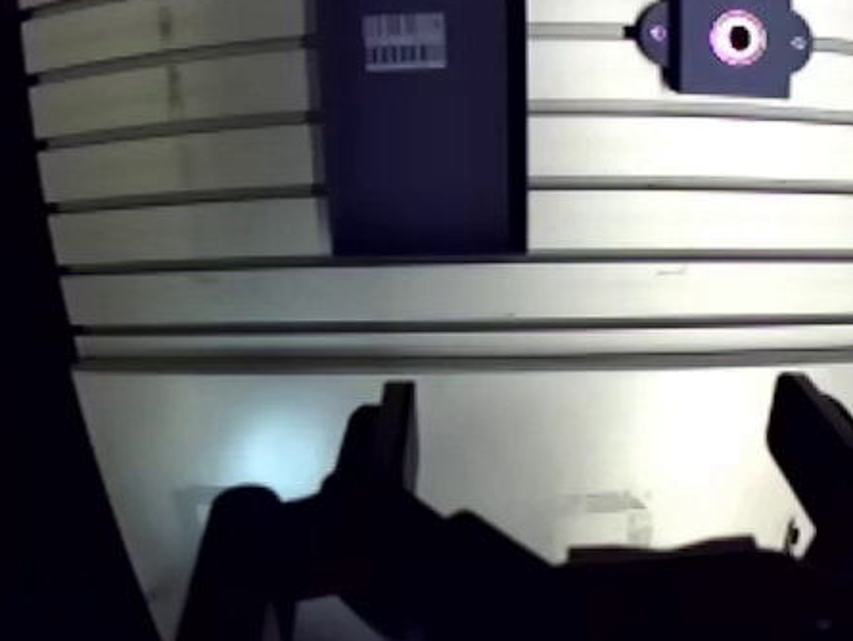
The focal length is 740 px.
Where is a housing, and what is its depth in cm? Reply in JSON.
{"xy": [692, 50], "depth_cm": 41.4}
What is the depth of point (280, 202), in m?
0.48
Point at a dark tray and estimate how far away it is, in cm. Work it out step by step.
Position in the image: (424, 152)
Edge pixels: (319, 99), (526, 99)
Apparent span = 526 - 319 = 207 px
Real span ≈ 12.7 cm
Depth = focal length * real span / apparent span = 740 * 12.7 / 207 = 45.4 cm
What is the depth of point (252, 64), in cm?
45.0
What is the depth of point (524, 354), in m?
0.52
